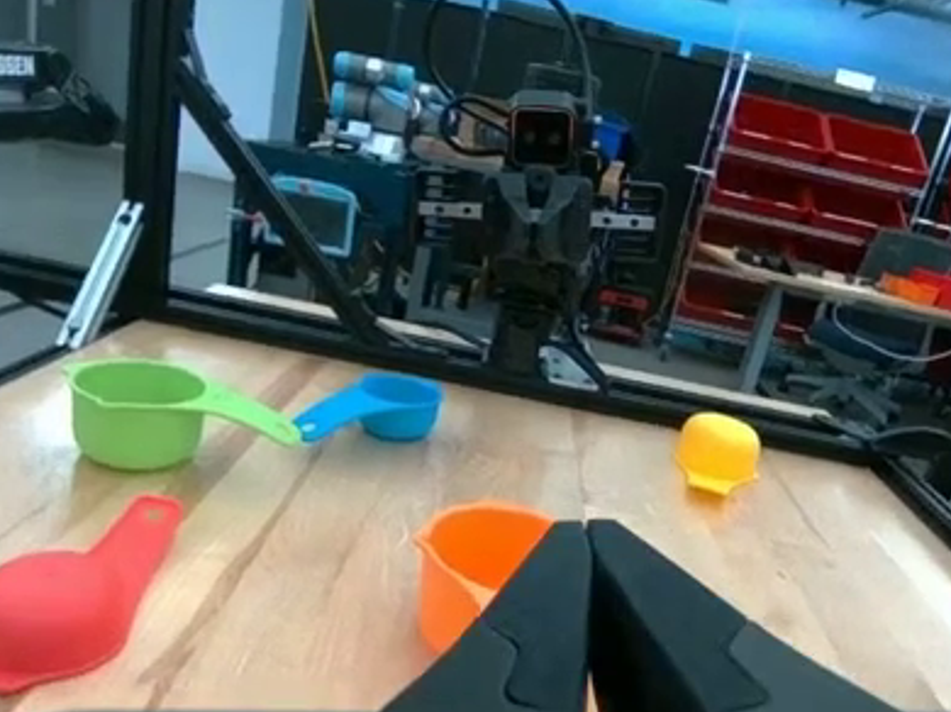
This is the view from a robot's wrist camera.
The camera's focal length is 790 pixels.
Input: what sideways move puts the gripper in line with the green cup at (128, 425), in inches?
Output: left 8.9 inches
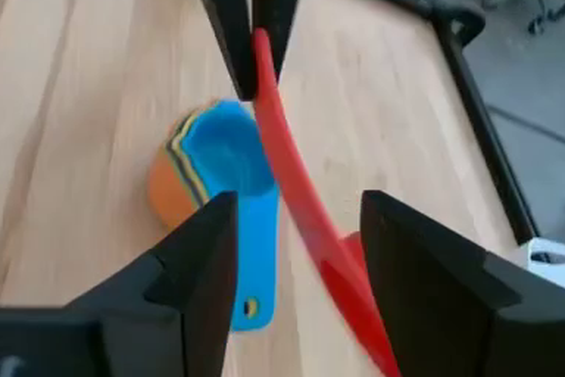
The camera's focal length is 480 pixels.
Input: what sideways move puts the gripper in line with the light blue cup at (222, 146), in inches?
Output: left 1.2 inches
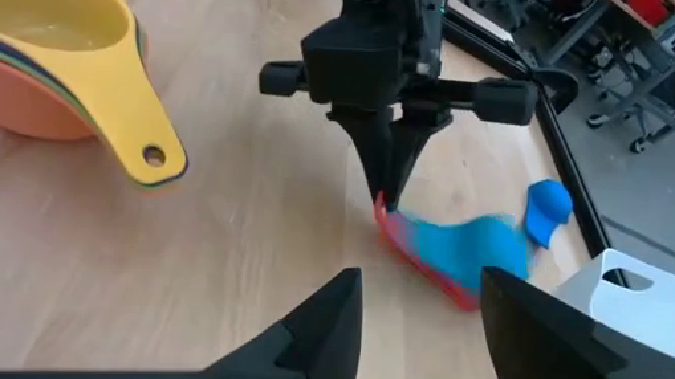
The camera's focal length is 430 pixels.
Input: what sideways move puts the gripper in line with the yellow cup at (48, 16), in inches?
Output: left 7.3 inches
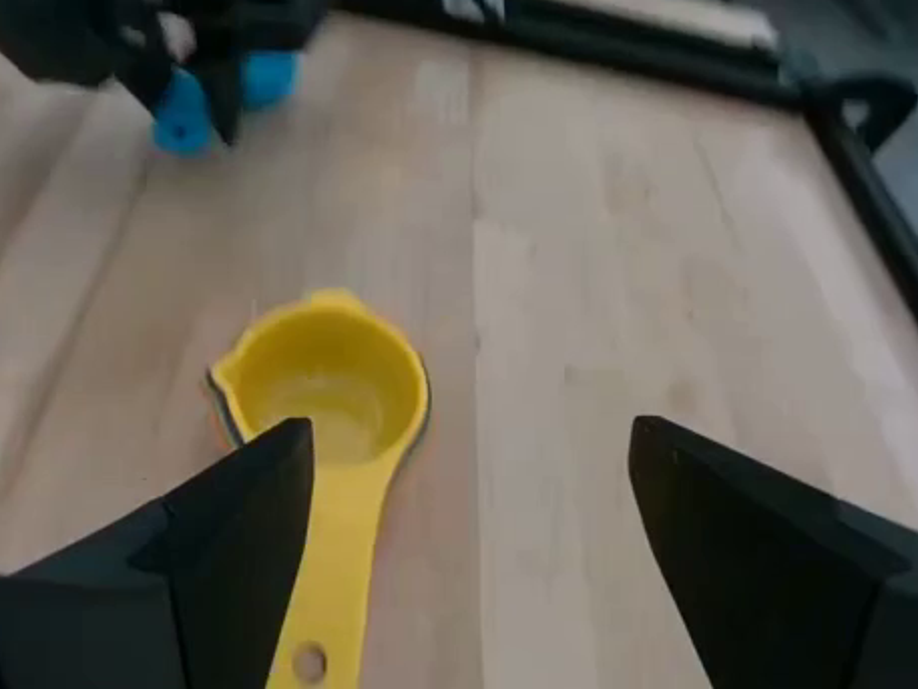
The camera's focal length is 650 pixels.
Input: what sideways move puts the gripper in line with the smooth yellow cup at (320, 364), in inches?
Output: left 1.8 inches
